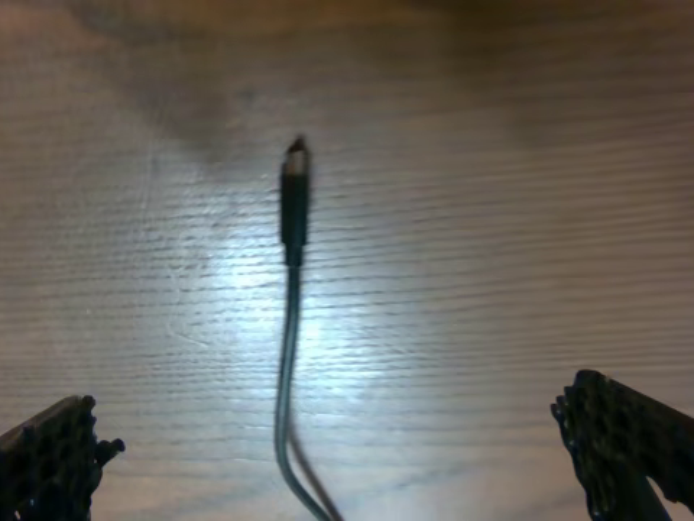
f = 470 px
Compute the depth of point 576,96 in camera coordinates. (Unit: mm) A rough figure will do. about 148 millimeters
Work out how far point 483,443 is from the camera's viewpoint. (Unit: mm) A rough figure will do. about 205 millimeters
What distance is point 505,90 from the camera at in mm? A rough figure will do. about 146 millimeters
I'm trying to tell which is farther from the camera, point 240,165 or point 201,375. point 201,375
